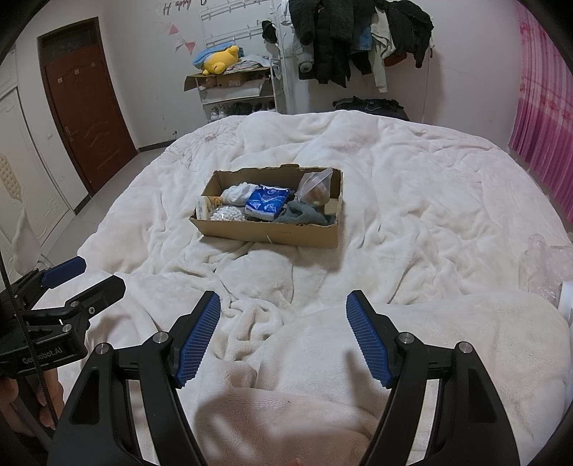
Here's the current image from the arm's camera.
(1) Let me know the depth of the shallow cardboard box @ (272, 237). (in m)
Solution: 0.331 metres
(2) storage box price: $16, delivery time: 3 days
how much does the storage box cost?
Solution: the storage box costs $16.
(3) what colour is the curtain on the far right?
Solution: pink
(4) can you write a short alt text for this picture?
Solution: a black robot gripper reaches over a bed with a white cover and an open box of odds and ends.
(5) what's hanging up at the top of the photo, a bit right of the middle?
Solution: jackets and other clothes
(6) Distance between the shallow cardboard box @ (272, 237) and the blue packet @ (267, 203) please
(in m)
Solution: 0.051 metres
